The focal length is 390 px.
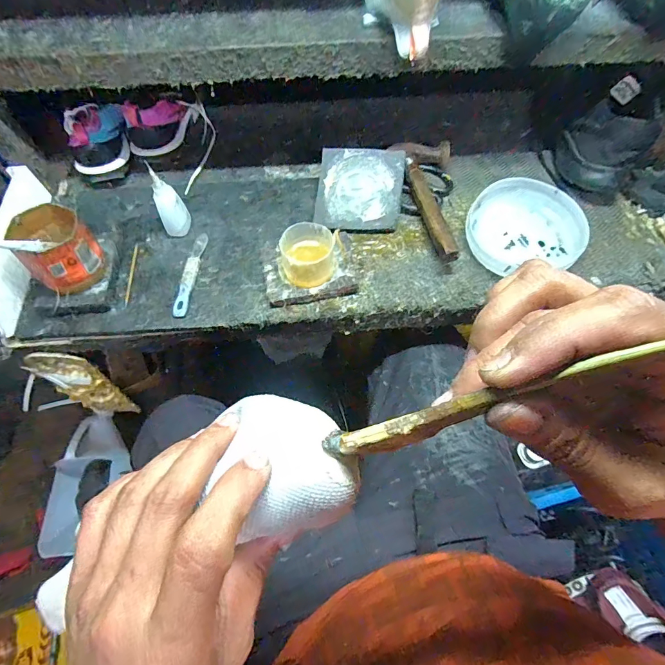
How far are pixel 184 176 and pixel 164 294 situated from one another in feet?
0.688

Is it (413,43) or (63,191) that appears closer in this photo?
(413,43)

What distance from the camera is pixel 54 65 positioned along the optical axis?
422mm

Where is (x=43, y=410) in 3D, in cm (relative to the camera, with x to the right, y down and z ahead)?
(-81.6, 21.9, 108.8)

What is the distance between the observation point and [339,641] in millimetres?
330

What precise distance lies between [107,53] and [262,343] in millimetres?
367

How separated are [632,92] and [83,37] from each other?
0.729 meters

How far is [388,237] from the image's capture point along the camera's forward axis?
54.3 centimetres

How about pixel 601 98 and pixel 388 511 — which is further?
pixel 601 98

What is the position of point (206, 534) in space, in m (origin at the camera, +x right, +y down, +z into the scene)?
(-0.046, 0.074, 0.142)

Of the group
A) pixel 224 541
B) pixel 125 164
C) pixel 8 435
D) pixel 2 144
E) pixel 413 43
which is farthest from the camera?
pixel 8 435

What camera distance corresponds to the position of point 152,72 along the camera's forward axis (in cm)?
44.1

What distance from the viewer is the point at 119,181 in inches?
23.34

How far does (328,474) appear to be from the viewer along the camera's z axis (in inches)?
6.44

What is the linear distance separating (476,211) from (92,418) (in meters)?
0.844

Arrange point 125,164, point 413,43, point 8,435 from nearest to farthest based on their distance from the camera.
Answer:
point 413,43
point 125,164
point 8,435

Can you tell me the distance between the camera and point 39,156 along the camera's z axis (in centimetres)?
55.3

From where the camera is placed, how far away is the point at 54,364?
51.9cm

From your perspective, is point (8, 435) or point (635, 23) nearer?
point (635, 23)

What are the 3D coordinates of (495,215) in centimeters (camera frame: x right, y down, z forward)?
(22.8, -16.4, 54.3)

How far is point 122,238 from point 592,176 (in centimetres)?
68.4

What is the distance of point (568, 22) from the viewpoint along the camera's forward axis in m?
0.397

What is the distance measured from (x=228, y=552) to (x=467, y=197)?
571 mm
